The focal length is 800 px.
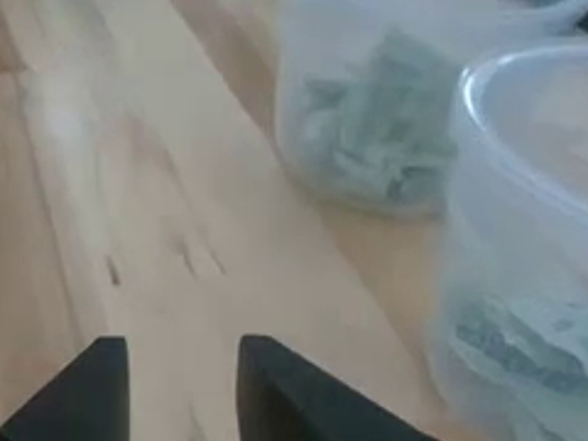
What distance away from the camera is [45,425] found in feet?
0.246

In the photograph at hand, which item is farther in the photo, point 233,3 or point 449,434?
point 233,3

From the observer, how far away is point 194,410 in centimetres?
22.6

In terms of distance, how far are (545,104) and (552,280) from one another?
2.66 inches

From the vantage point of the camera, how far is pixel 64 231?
11.04 inches

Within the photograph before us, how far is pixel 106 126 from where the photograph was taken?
1.136ft

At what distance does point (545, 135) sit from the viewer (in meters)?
0.244

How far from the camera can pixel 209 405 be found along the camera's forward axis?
0.747 ft

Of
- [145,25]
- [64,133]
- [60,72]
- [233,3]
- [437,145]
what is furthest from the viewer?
[233,3]

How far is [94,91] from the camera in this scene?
0.370 meters

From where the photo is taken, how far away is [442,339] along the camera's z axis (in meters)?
0.236

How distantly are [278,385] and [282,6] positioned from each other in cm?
21.4

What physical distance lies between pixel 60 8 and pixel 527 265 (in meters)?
0.338

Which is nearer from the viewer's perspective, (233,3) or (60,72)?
(60,72)

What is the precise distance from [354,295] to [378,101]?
6.7 cm

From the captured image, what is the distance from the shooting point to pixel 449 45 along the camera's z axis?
270mm

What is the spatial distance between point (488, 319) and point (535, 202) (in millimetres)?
45

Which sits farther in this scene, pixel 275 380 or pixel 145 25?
pixel 145 25

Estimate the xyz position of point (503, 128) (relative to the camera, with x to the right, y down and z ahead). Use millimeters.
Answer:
(52, -24, 226)

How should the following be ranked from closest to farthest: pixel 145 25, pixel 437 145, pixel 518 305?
pixel 518 305 < pixel 437 145 < pixel 145 25

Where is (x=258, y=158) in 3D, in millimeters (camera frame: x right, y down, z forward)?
(-16, -26, 344)

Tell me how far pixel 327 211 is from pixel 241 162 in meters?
0.044

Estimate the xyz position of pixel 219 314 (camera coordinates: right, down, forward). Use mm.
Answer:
(-24, 30, 260)
